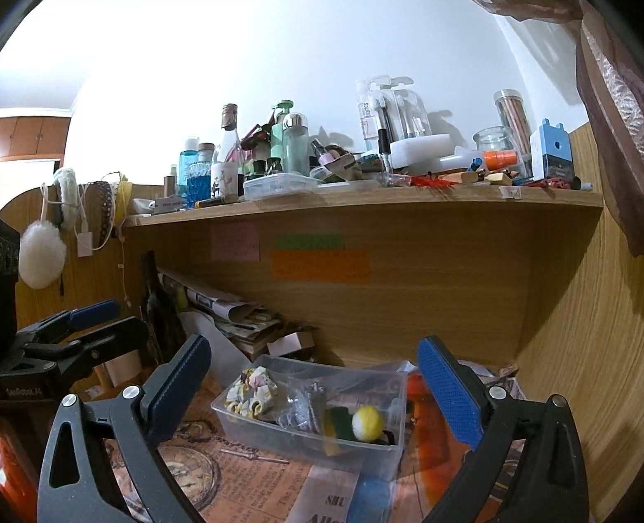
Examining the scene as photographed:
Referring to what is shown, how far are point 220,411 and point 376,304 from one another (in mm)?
322

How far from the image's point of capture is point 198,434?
0.964ft

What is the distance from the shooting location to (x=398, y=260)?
1.430 ft

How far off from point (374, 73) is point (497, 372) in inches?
25.10

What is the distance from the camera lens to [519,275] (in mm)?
351

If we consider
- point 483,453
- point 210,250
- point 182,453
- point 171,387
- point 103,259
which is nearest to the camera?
point 483,453

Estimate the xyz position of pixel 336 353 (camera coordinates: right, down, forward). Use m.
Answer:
(0.030, 0.192, 0.507)

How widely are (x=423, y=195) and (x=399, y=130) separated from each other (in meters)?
0.217

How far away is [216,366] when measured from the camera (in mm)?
416

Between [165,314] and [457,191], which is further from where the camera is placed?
[165,314]

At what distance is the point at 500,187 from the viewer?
0.182 meters

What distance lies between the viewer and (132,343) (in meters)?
0.109

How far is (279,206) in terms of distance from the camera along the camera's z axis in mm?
264

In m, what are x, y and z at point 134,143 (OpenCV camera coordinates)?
(-0.707, -0.458, 0.697)

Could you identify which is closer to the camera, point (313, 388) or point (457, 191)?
point (457, 191)

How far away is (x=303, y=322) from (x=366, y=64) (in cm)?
56.4

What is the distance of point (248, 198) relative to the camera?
0.871ft

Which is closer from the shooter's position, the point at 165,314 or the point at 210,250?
the point at 165,314

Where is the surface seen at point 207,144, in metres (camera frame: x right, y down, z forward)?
(-0.185, -0.194, 0.357)

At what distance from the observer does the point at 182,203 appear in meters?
0.388

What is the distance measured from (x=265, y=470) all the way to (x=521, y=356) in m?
0.461

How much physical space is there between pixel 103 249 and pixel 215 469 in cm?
44.3

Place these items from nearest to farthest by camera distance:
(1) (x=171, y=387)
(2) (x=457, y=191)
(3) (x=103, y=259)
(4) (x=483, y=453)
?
(4) (x=483, y=453) < (1) (x=171, y=387) < (2) (x=457, y=191) < (3) (x=103, y=259)
